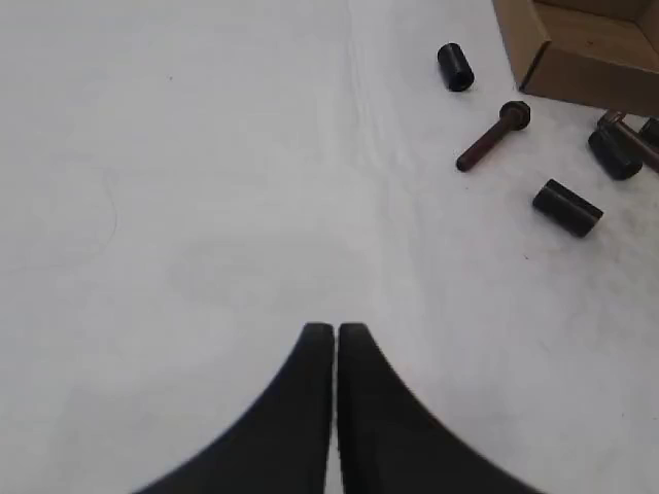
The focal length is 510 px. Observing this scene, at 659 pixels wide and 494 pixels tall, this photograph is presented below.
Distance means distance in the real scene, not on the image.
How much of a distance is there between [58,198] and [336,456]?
0.550 feet

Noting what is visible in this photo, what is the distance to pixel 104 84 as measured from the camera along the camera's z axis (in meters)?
0.292

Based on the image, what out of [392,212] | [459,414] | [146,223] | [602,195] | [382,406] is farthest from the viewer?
[602,195]

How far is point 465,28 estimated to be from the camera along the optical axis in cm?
41.3

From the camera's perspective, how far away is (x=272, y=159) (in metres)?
0.278

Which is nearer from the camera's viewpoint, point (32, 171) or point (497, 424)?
point (497, 424)

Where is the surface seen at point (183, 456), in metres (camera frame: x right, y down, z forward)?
(-0.051, 0.080, 0.178)

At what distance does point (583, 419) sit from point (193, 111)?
247 mm

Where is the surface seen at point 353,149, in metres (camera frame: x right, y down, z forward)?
(0.013, -0.044, 0.296)

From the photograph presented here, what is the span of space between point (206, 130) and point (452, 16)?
24.8cm

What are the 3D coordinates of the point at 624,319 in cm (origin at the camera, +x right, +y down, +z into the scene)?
(14.5, 4.7, 25.4)

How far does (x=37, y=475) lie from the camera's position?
0.166 metres

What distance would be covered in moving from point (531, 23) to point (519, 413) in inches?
10.85

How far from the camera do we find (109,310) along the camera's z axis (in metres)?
0.207

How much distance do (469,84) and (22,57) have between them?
0.277m

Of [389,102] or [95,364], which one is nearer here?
[95,364]

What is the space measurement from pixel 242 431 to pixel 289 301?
15.2cm

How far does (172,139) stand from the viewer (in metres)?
0.274

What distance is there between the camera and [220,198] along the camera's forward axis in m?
0.254

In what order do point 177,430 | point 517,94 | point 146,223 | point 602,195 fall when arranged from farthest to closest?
point 517,94 → point 602,195 → point 146,223 → point 177,430

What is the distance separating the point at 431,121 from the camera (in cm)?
32.7

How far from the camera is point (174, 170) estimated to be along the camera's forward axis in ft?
0.854

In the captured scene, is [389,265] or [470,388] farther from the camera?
[389,265]
